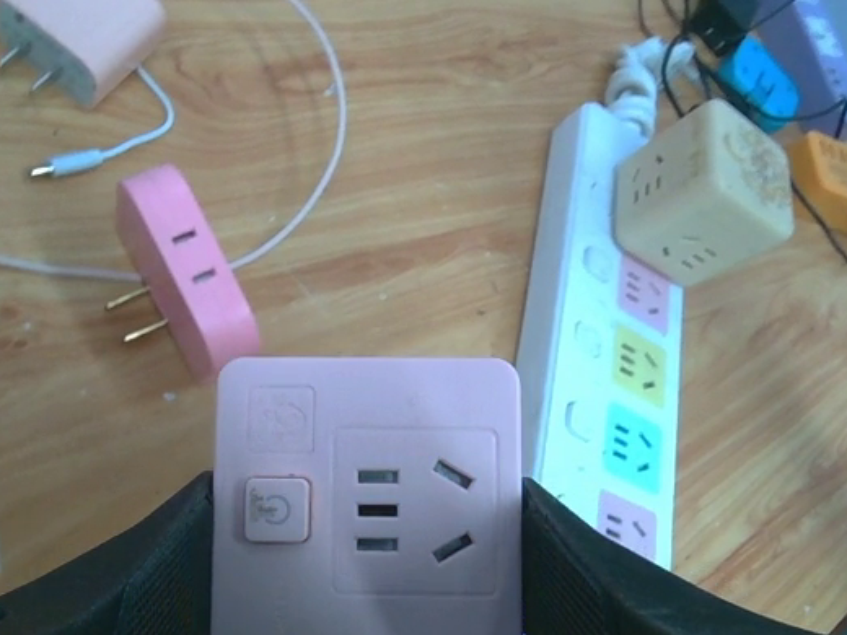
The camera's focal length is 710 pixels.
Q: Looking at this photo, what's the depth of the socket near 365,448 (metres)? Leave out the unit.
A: 0.131
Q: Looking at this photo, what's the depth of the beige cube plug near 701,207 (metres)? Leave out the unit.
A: 0.305
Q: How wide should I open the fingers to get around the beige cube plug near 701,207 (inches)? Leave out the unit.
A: 3.3
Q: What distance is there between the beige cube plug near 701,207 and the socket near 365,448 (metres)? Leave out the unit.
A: 0.244
